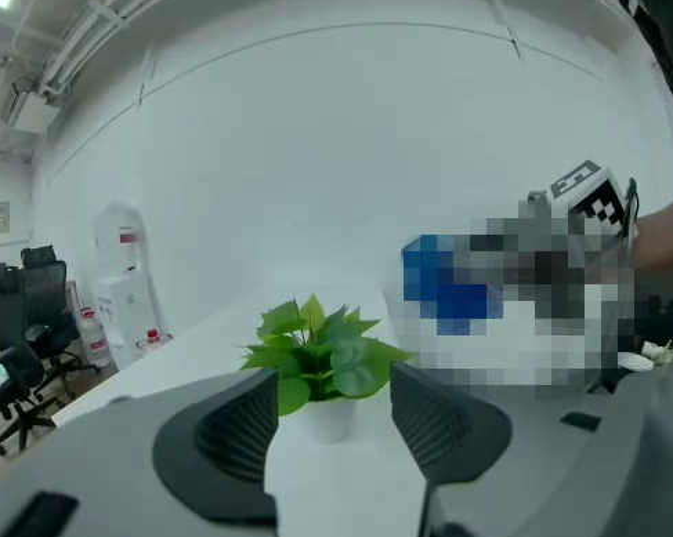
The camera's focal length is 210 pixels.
From where the picture was taken, the small white pot at pixel (328, 416) is about 236mm away.
From where the picture was taken, point (317, 351) is about 219mm away.
From where the picture was taken, point (307, 210) is about 904mm away.
From where the picture was taken, point (275, 131) is about 845mm away.
From where the picture was taken, point (366, 303) is about 760mm away.
From where the picture was taken, point (185, 269) is about 1039mm away.
